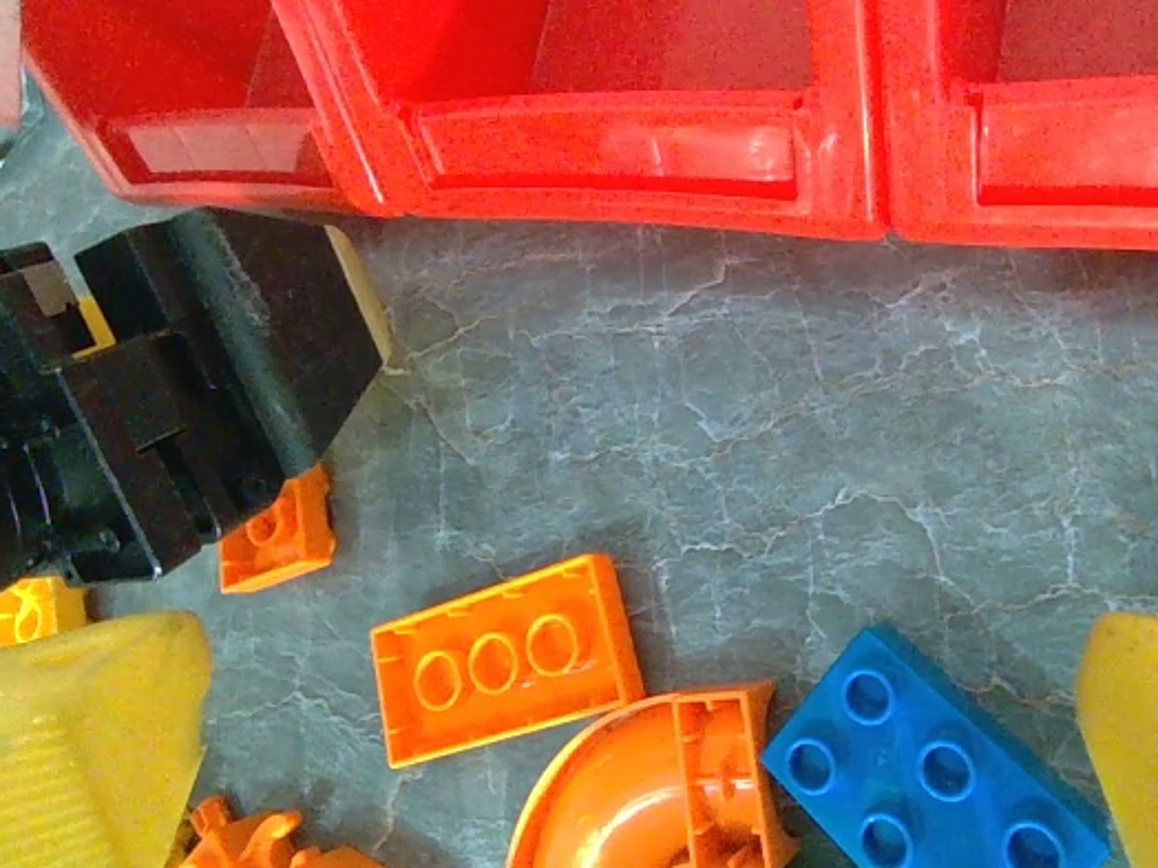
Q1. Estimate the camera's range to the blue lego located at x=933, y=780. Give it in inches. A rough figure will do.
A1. approximately 6 in

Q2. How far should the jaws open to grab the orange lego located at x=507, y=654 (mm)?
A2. approximately 32 mm

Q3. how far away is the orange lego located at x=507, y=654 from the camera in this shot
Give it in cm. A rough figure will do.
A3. approximately 20 cm

